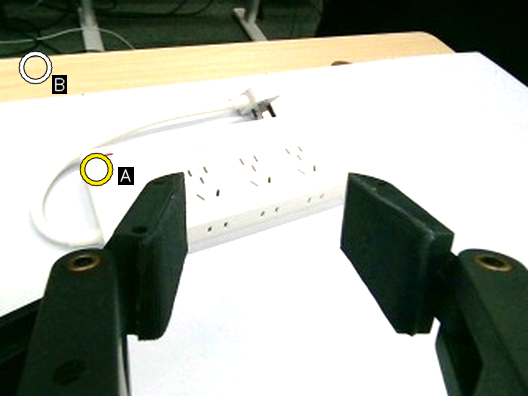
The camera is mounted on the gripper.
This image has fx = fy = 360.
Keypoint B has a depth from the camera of 36.4 centimetres.
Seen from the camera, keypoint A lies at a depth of 24.5 centimetres.
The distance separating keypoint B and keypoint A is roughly 21.1 centimetres.
